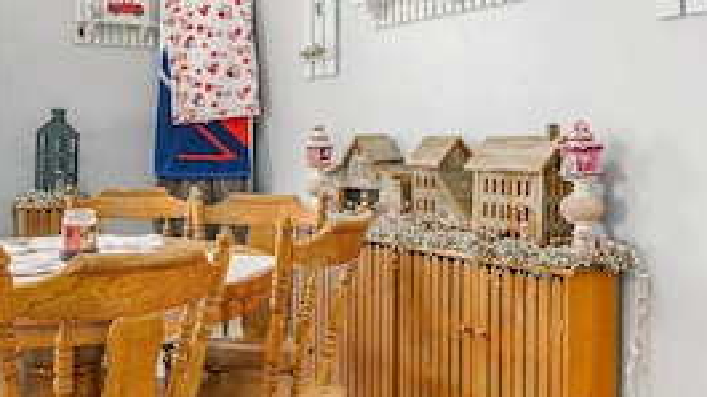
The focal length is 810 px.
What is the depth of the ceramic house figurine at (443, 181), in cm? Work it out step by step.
Edge pixels: (438, 135), (438, 223)
Real span ≈ 32.9 cm
Apparent span = 223 - 135 = 88 px
Depth = focal length * real span / apparent span = 810 * 32.9 / 88 = 302.8 cm
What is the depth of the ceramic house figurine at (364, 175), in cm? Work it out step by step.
Edge pixels: (388, 135), (339, 209)
Real span ≈ 37.2 cm
Apparent span = sqrt((388 - 339)^2 + (209 - 135)^2) = 89 px
Depth = focal length * real span / apparent span = 810 * 37.2 / 89 = 338.6 cm
